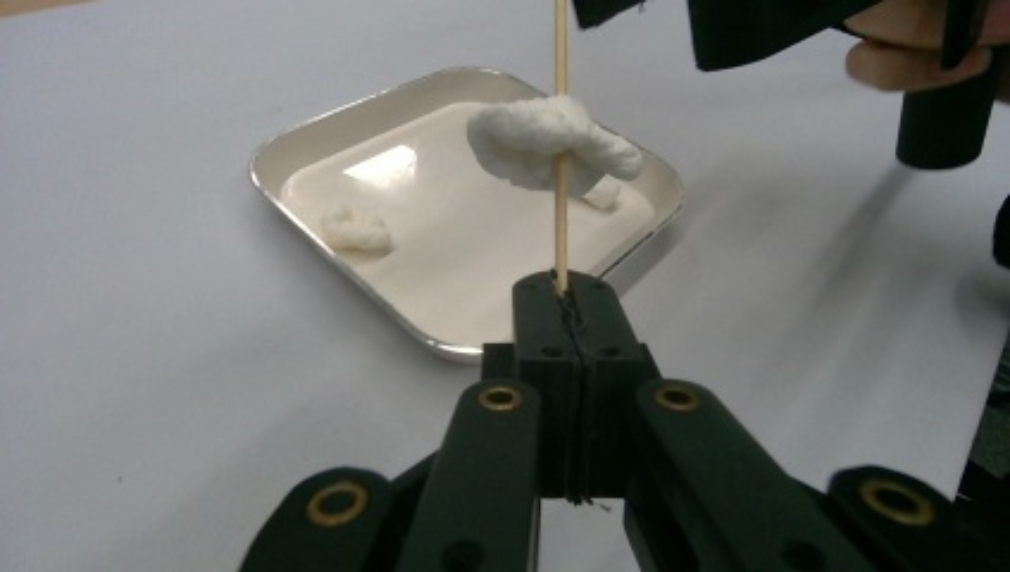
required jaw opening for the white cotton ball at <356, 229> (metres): 0.023
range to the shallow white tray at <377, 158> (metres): 0.251
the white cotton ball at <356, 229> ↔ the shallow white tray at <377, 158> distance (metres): 0.063
